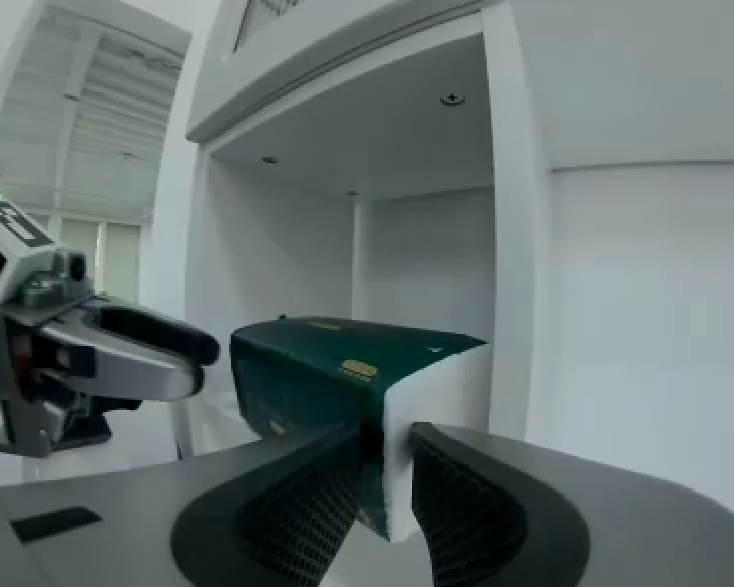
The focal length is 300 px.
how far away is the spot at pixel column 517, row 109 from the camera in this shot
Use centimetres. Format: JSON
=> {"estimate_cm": 9.9}
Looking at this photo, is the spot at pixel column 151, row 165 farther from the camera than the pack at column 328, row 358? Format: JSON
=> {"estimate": true}
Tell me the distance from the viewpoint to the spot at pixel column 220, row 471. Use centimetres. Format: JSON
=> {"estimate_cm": 7.0}
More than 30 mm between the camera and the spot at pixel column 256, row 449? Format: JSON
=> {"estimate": true}
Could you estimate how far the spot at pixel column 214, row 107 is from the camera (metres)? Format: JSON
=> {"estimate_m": 0.224}
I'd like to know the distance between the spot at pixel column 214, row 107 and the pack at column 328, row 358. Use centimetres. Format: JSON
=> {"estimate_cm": 24.0}
